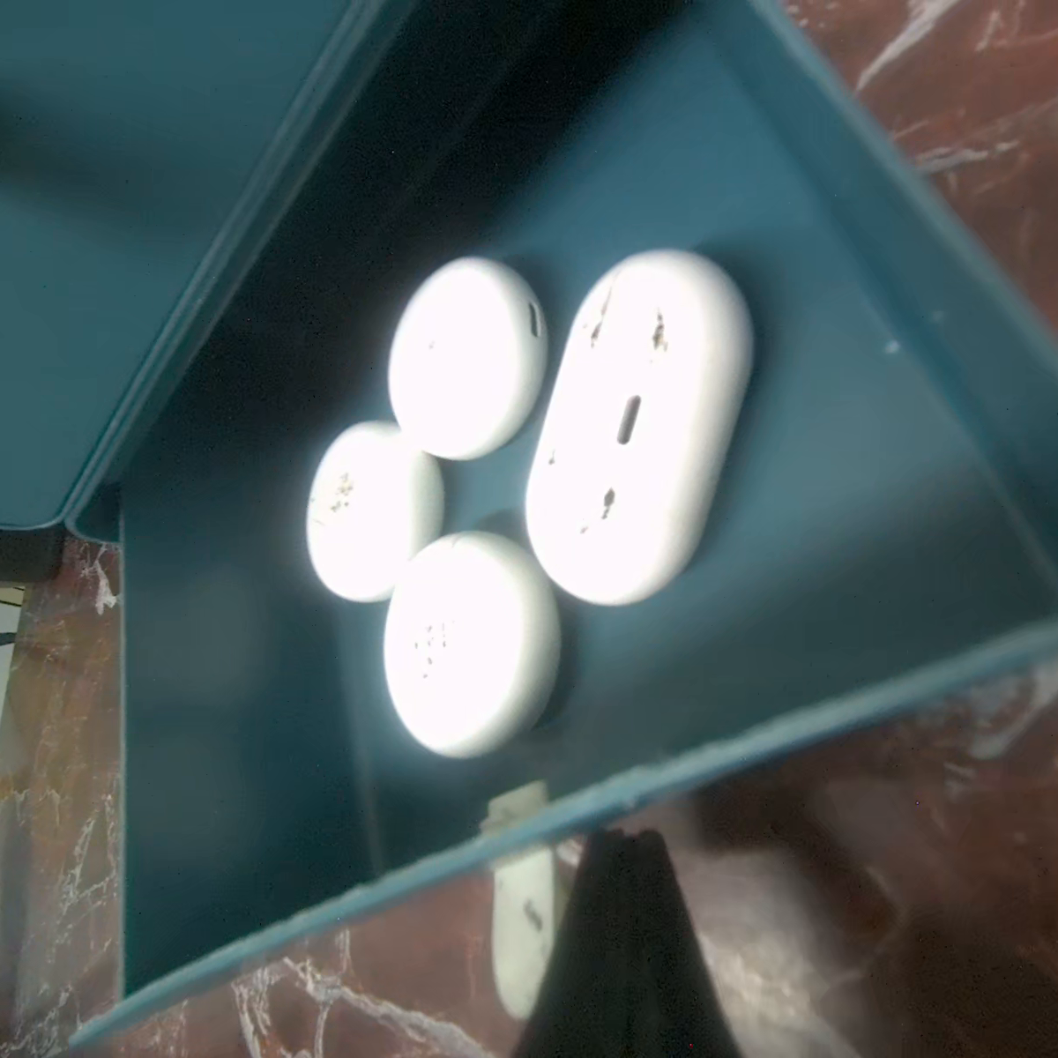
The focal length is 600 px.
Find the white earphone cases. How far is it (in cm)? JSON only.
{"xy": [639, 427], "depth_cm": 10.8}
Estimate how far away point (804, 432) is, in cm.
11.1
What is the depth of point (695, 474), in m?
0.107
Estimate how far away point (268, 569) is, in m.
0.175
